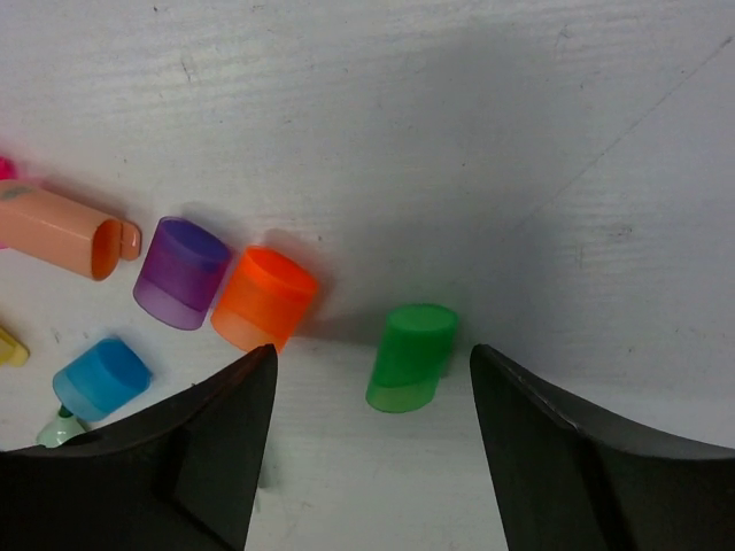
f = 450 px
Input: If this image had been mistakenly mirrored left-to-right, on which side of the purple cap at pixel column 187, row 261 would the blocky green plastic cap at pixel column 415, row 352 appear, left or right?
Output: left
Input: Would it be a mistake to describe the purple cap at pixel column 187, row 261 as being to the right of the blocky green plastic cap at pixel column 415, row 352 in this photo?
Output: yes
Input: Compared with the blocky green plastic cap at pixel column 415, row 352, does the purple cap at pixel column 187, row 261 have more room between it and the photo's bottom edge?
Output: yes
